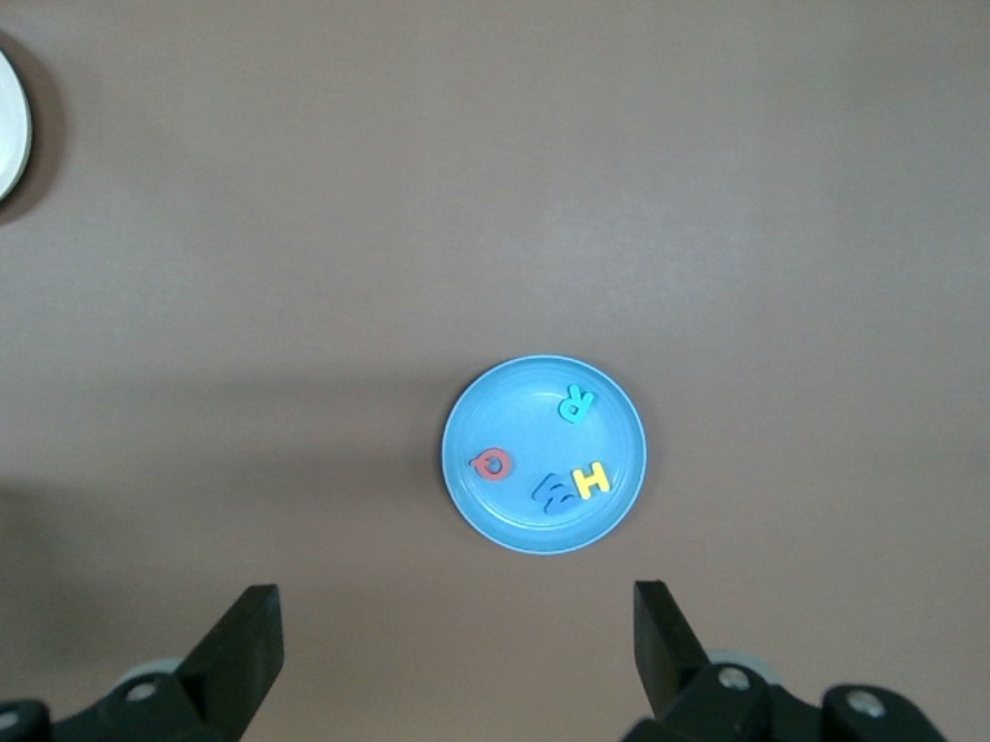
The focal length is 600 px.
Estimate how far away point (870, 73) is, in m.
0.56
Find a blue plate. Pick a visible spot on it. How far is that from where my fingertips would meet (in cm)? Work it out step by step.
Where the fingertips would meet: pixel (458, 591), depth ≈ 16.4 cm
Blue plate: pixel (545, 439), depth ≈ 59.7 cm
Ahead = object depth - fingertip depth = 59.7 - 16.4 = 43.3 cm
Right of the fingertips ≈ 5.8 cm
Down from the fingertips ≈ 0.6 cm
Straight-line distance = √(ahead² + right² + down²) = √(43.3² + 5.8² + 0.6²) = 43.7 cm
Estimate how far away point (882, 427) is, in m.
0.59
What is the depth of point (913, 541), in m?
0.60
